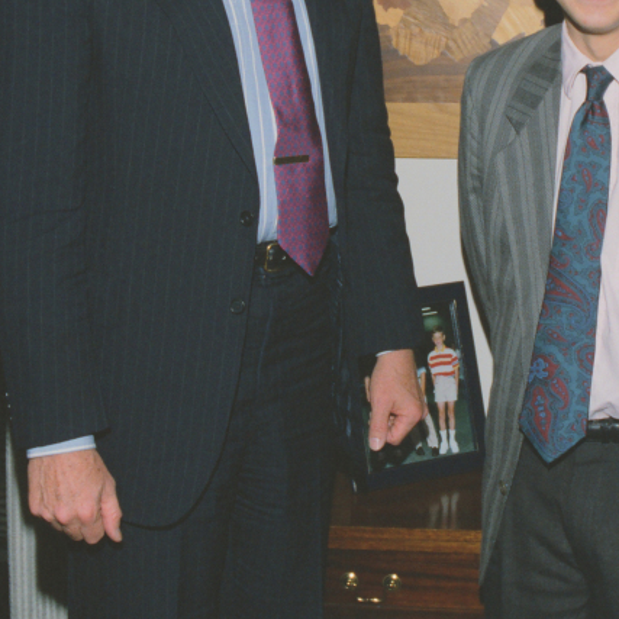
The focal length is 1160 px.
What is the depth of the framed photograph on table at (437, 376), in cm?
211.5
